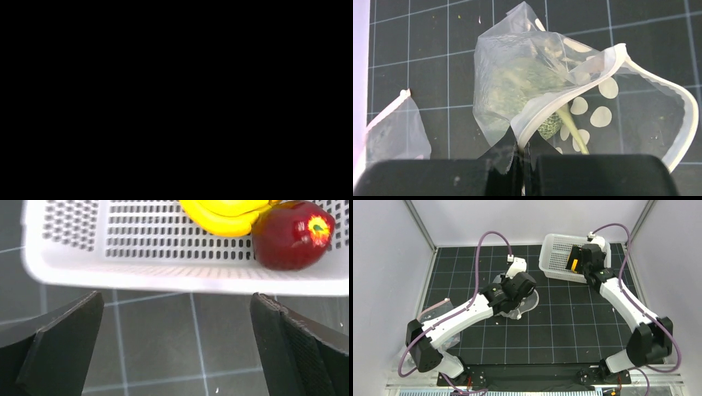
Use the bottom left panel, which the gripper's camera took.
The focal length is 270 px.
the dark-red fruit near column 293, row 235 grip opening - 7.6 cm.
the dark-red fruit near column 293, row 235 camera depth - 25.7 cm.
